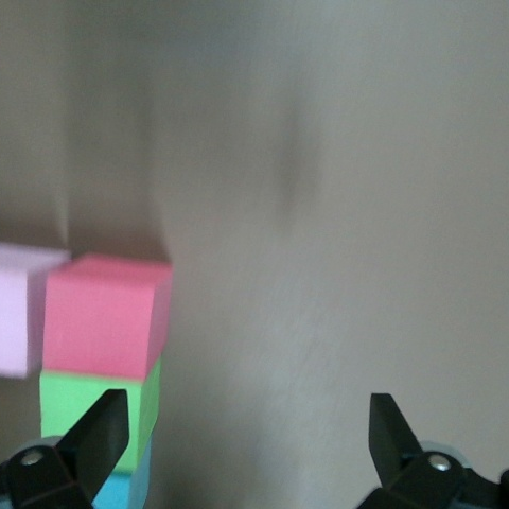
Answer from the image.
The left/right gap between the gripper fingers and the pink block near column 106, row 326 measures 3.5 inches left.
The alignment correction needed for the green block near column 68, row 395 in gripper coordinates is 4.5 inches left and 1.0 inches down.
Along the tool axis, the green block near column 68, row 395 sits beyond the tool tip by 3.0 inches.
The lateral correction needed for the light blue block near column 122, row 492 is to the left.
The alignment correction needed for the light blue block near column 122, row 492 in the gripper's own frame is 3.4 inches left and 3.7 inches down.
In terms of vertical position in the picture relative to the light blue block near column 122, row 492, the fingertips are further up.
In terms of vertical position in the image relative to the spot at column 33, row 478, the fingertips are further up.
